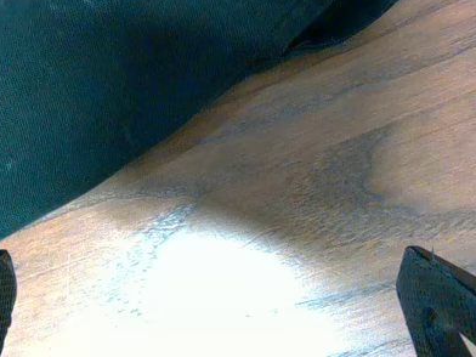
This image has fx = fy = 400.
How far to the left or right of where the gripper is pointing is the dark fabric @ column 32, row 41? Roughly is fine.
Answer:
That's 7 cm to the left.
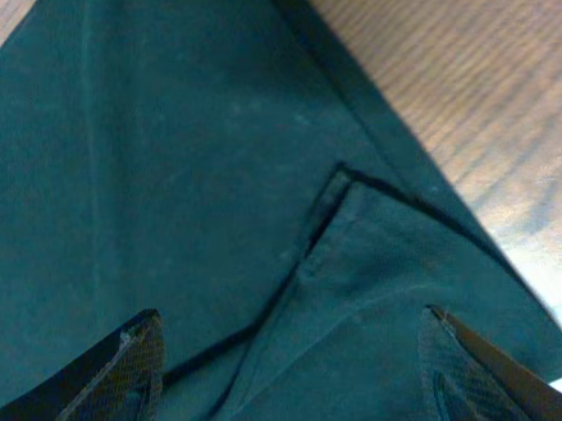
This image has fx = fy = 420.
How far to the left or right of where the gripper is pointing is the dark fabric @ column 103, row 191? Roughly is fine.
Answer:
That's 10 cm to the left.
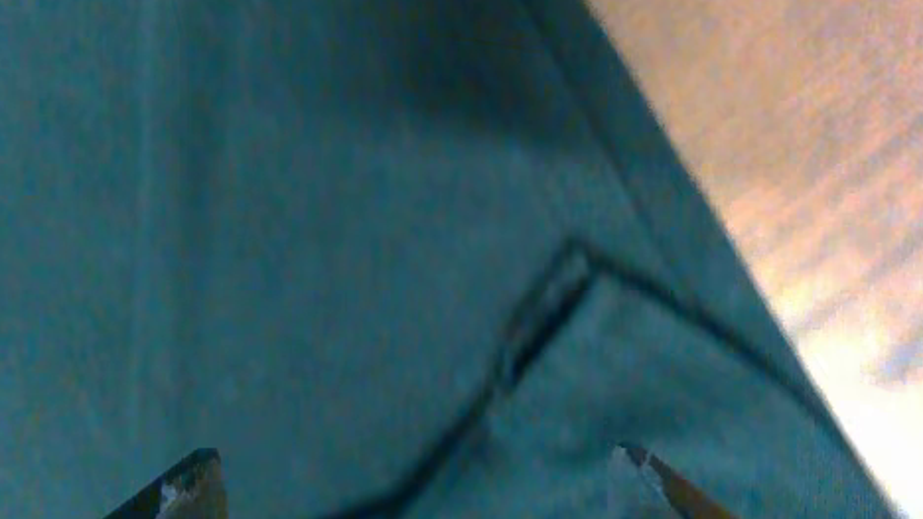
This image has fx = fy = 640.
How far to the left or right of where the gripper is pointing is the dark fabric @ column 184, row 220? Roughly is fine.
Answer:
That's 7 cm to the left.
